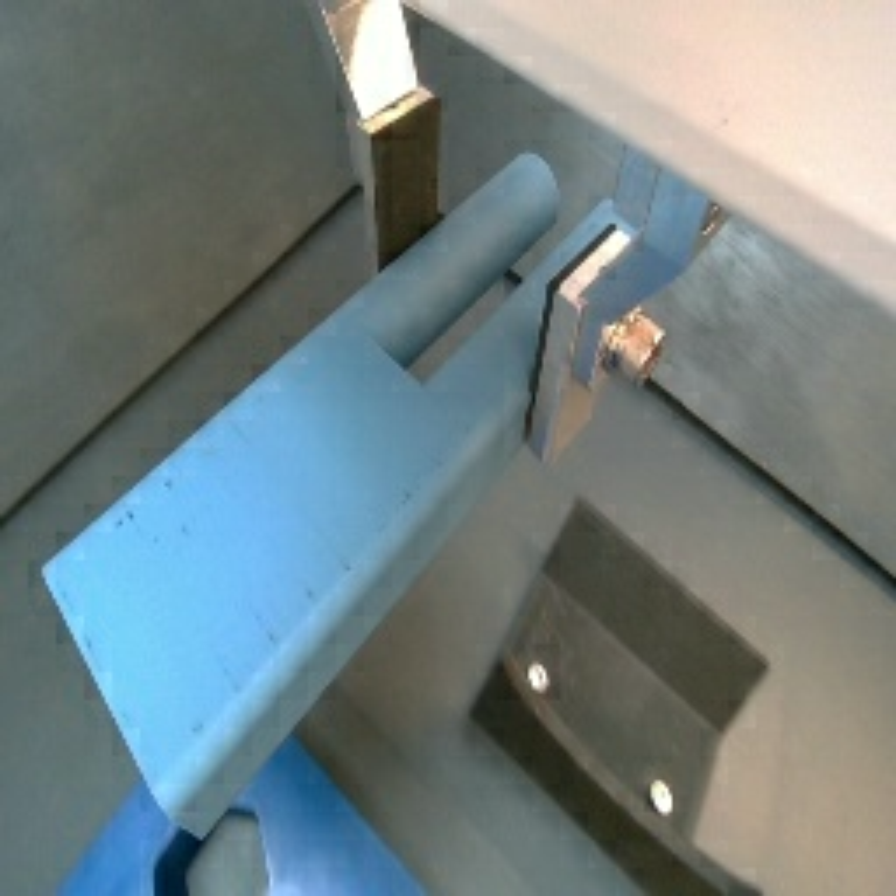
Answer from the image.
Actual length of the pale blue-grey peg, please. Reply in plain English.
About 16.4 cm, I think.
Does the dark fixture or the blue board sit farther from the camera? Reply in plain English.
The dark fixture, it's more distant.
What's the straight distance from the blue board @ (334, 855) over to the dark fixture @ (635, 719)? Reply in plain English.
They're about 17.0 cm apart.
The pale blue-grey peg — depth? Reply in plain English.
Estimated at 11.5 cm.
